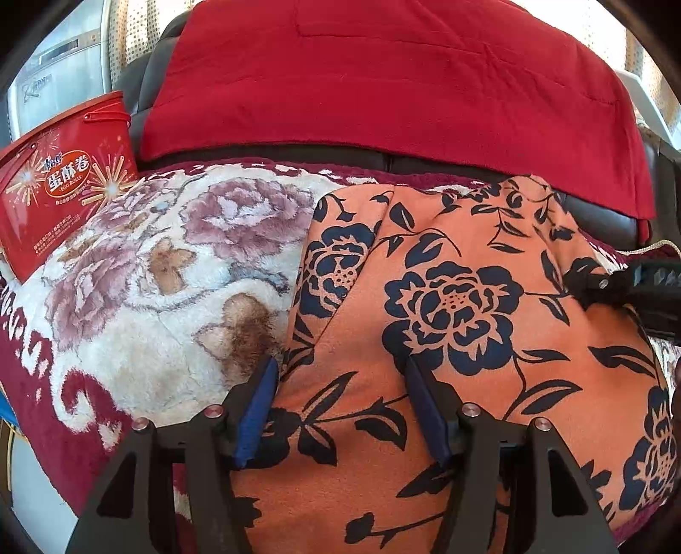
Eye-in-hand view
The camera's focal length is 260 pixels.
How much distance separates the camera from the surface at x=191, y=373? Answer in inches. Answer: Roughly 5.0 inches
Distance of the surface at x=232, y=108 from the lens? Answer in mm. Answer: Roughly 347 millimetres
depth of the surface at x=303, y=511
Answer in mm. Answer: Roughly 67 millimetres
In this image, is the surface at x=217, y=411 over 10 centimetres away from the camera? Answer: No
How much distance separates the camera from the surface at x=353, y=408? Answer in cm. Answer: Roughly 9.7 centimetres
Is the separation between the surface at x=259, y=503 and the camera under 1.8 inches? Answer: No
